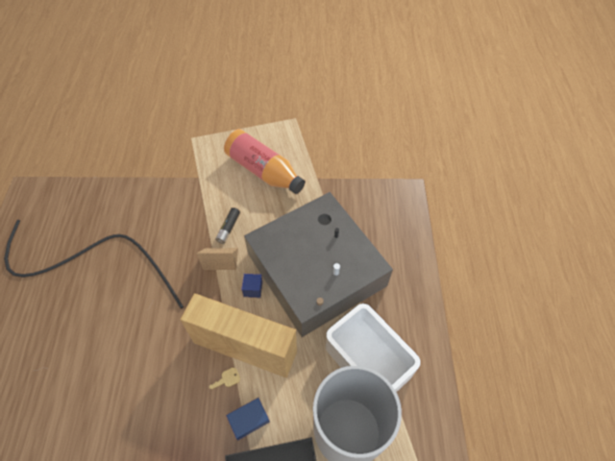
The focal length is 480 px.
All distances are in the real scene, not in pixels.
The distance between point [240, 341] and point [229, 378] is 9.6 cm.
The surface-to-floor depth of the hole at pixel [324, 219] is 1.2 cm.
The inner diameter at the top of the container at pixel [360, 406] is 8.9 cm.
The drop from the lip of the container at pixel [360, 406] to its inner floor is 13.4 cm.
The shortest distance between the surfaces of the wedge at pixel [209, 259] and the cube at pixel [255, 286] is 2.6 cm.
